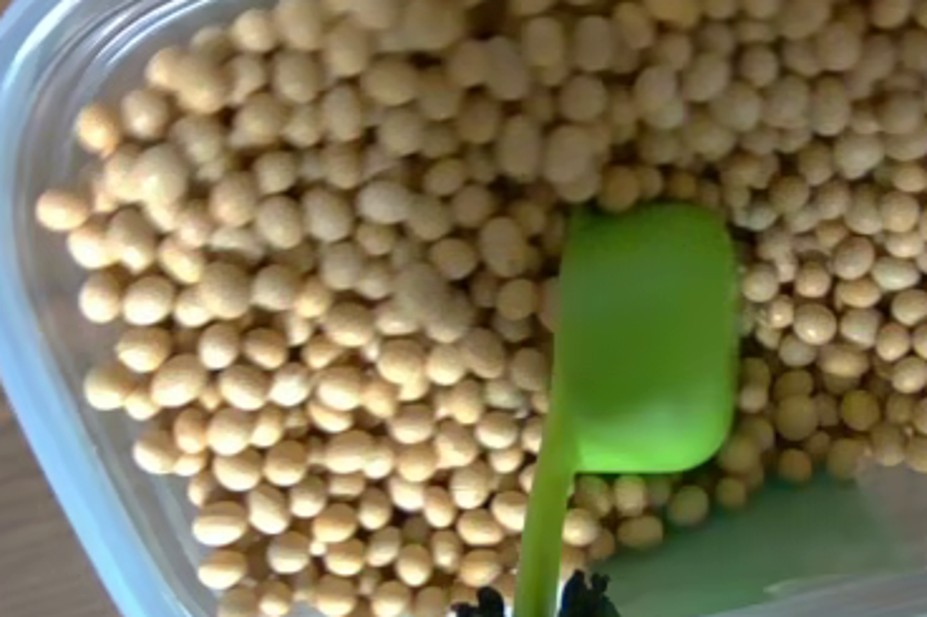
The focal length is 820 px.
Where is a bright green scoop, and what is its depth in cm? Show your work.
Position in the image: (648, 341)
Opposite edges: (547, 422), (719, 447)
Size in the image = sqrt((719 - 547)^2 + (447 - 422)^2) = 174 px
Real size ≈ 2.5 cm
Distance from the camera = focal length * real size / size in the image = 820 * 2.5 / 174 = 11.8 cm
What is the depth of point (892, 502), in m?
0.127
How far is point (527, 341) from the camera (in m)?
0.122
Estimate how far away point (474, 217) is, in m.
0.116
